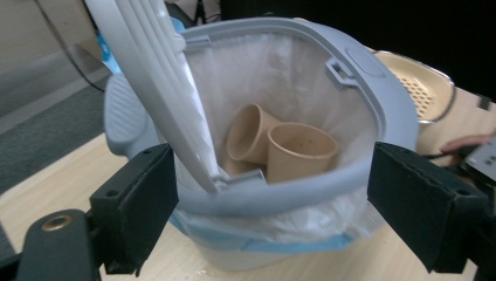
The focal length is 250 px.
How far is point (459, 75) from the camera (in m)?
0.83
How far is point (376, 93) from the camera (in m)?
0.19
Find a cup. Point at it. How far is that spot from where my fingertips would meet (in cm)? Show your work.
Where the fingertips would meet: at (271, 155), depth ≈ 11.2 cm
Cup: at (317, 150), depth ≈ 28.6 cm
Ahead = object depth - fingertip depth = 28.6 - 11.2 = 17.4 cm
Right of the fingertips ≈ 6.9 cm
Down from the fingertips ≈ 0.5 cm
Total distance = sqrt(ahead^2 + right^2 + down^2) = sqrt(17.4^2 + 6.9^2 + 0.5^2) = 18.7 cm
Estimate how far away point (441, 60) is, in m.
0.84
